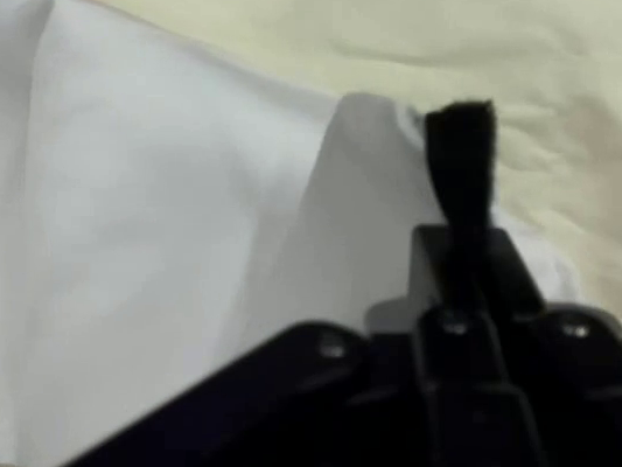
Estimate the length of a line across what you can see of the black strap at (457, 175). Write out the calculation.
Actual span ≈ 1.1 cm
Edge pixels: (430, 175), (493, 175)
Span in pixels = 493 - 430 = 63 px
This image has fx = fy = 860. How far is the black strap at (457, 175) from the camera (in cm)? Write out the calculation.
Depth = focal length × actual span / span in pixels = 860 × 1.1 / 63 = 15.0 cm
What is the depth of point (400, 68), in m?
0.32
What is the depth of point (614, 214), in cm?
29.8
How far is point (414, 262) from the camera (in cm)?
15.9
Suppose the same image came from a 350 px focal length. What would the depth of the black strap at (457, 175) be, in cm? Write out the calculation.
Depth = focal length × actual span / span in pixels = 350 × 1.1 / 63 = 6.1 cm
